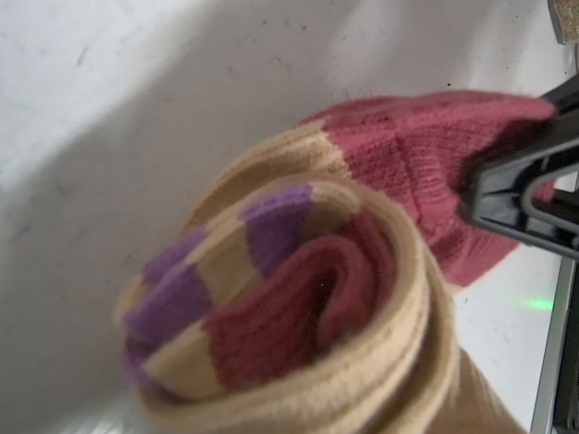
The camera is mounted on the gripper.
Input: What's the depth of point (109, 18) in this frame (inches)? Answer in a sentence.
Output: Point (109, 18) is at a depth of 3.0 inches.
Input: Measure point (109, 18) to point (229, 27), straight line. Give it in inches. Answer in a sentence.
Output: The estimated distance from point (229, 27) to point (109, 18) is 1.1 inches.
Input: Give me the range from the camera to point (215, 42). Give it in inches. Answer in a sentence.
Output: Seen from the camera, point (215, 42) lies at a depth of 3.7 inches.
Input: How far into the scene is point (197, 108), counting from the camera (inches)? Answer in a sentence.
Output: The z-distance from the camera to point (197, 108) is 3.6 inches.
